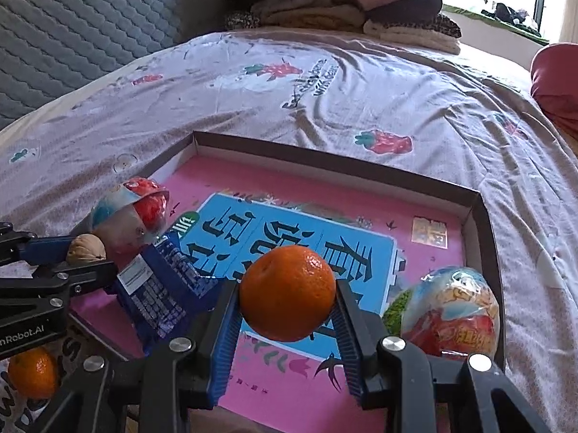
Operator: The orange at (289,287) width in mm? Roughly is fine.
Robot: 36 mm
